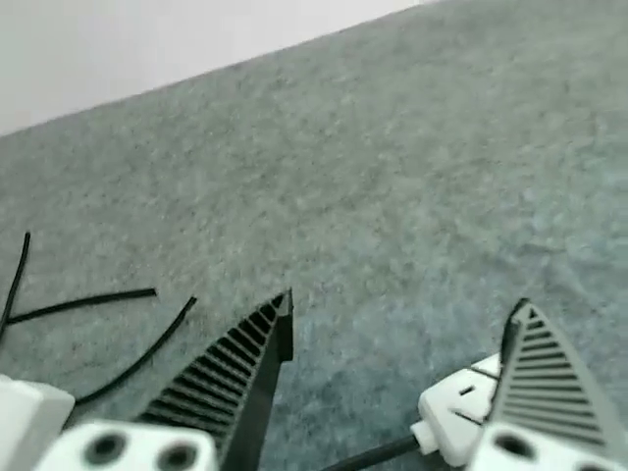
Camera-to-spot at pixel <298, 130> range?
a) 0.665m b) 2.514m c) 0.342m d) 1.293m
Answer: c) 0.342m
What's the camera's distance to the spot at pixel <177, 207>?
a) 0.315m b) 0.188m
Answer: a) 0.315m
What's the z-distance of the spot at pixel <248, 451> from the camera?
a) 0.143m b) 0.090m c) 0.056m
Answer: b) 0.090m
